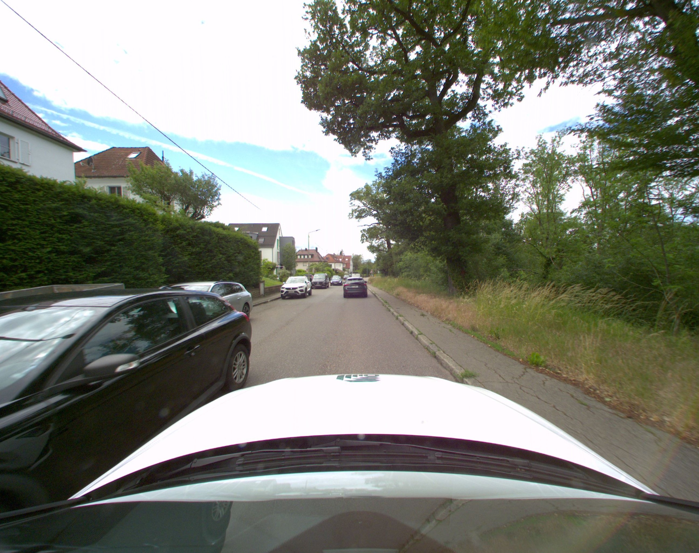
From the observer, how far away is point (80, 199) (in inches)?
262

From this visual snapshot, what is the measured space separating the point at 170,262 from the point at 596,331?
13477mm

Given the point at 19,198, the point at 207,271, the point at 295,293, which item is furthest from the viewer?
the point at 295,293

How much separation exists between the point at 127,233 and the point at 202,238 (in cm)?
421

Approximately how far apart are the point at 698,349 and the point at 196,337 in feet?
23.7

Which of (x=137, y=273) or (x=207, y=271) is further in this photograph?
(x=207, y=271)

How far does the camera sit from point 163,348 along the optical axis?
2.29 m

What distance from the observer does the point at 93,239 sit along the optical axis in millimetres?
6952

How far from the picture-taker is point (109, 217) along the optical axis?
24.2 feet

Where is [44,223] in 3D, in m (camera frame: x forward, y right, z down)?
(5.87, -6.96, -1.13)

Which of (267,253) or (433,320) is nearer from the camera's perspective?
(433,320)

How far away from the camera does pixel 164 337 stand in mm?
2691

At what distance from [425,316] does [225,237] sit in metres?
11.3

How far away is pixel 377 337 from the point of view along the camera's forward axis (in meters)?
6.63

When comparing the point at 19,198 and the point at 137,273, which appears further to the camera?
the point at 137,273

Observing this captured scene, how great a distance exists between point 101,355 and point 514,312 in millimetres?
7245

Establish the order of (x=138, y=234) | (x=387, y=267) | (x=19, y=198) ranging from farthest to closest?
1. (x=387, y=267)
2. (x=138, y=234)
3. (x=19, y=198)

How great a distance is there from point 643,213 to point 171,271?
55.5 ft

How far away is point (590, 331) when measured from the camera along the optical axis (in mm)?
5310

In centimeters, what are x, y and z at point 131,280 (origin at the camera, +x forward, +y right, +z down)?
(807, -689, 16)

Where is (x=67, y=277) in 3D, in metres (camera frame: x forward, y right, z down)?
(6.37, -6.99, 0.05)

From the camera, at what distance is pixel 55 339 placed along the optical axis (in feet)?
8.45

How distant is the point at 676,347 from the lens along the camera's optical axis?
13.3 ft
